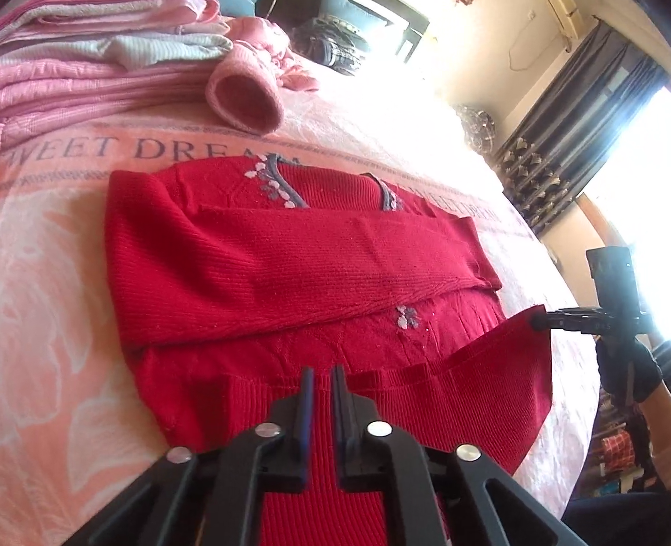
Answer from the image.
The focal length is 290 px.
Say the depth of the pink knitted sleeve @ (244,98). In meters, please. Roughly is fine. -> 0.31m
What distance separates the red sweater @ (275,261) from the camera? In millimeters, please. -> 218mm
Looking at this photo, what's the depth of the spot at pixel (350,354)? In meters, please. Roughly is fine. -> 0.20m
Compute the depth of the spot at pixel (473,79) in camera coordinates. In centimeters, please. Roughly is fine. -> 182cm
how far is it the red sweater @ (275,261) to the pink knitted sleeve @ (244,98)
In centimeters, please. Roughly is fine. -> 24cm
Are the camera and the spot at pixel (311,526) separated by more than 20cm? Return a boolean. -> false
